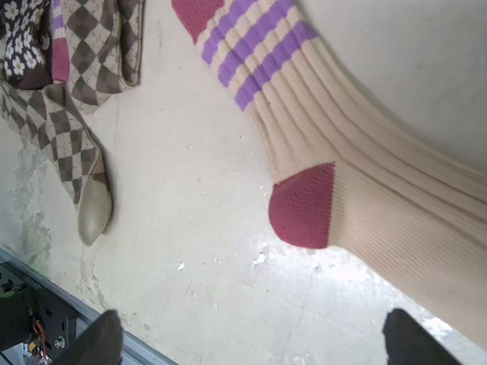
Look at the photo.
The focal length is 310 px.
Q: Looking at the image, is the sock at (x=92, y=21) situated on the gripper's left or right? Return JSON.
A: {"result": "left"}
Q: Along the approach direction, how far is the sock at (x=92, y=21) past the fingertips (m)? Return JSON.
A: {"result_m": 0.238}
